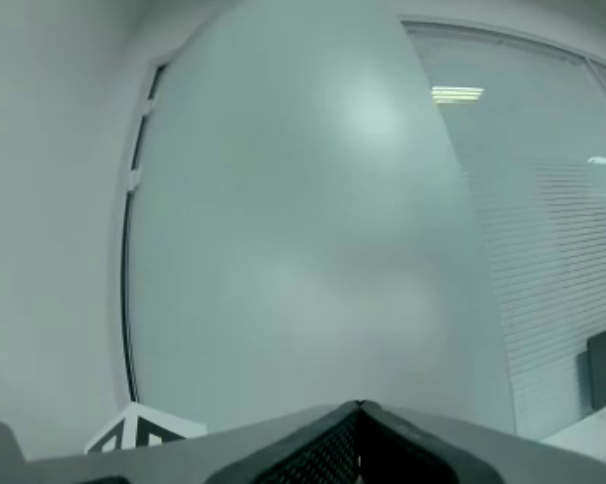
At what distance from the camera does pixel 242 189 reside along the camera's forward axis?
757 millimetres

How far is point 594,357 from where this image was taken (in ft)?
1.28

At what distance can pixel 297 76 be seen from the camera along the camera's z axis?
0.87 meters

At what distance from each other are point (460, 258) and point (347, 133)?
19.59 inches

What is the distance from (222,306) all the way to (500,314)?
2.430ft

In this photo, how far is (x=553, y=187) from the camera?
2.024ft

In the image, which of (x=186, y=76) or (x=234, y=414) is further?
(x=186, y=76)

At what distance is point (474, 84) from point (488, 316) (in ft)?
2.80

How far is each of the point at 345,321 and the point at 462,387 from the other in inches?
13.59

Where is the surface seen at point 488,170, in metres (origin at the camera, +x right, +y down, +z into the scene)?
(0.558, -0.240, 0.665)

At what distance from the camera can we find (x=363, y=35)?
0.91m

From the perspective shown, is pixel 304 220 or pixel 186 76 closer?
pixel 304 220

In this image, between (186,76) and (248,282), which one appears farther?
(186,76)

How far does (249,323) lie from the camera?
0.64 m

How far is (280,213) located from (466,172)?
55.8cm

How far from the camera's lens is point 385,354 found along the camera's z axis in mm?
564

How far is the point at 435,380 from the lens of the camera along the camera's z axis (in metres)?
0.52

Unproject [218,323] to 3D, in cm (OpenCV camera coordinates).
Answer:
(-22.2, 20.4, 65.4)

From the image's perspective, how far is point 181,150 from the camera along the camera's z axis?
2.764 feet

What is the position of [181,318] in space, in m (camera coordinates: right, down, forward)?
(-0.333, 0.195, 0.674)

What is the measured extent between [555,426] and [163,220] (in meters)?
1.30
